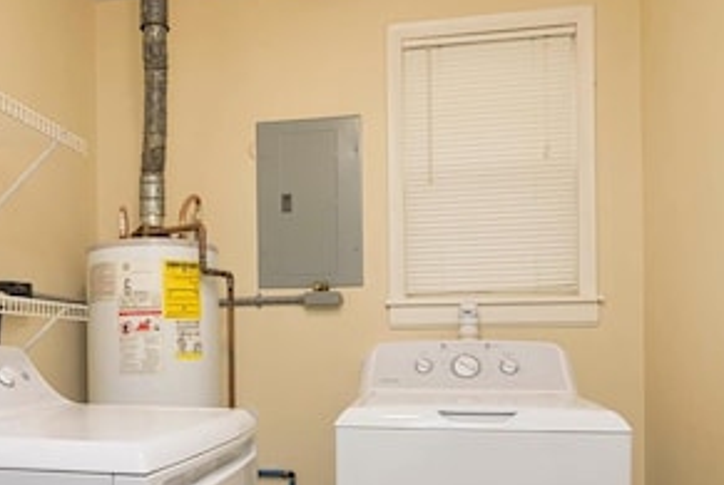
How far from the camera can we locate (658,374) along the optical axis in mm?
2320

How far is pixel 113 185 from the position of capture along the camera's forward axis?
2655 millimetres

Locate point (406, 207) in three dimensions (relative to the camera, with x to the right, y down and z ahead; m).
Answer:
(0.15, -0.11, 2.60)

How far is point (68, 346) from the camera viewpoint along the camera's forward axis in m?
2.35

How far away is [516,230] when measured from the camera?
257 cm

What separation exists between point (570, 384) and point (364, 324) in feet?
2.42

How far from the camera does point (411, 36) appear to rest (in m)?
2.66

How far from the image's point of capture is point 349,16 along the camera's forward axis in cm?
269

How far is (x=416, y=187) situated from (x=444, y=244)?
0.77 ft

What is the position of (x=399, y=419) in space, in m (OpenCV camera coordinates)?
(0.08, 0.42, 1.61)

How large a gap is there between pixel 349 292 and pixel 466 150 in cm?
66

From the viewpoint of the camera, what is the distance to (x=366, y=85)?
2647 millimetres

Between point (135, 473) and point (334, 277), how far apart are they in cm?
160

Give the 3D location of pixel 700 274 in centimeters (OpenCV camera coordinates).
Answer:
(89, 11, 199)

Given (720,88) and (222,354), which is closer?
(720,88)

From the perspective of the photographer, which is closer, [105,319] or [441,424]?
[441,424]

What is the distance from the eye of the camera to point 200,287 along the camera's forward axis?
2234 millimetres

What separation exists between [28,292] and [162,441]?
1135 millimetres

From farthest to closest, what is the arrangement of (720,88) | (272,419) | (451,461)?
(272,419), (720,88), (451,461)

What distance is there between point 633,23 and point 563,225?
72cm

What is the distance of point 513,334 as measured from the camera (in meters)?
2.49

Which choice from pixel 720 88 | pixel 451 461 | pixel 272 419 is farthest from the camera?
pixel 272 419

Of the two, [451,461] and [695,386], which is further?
[695,386]
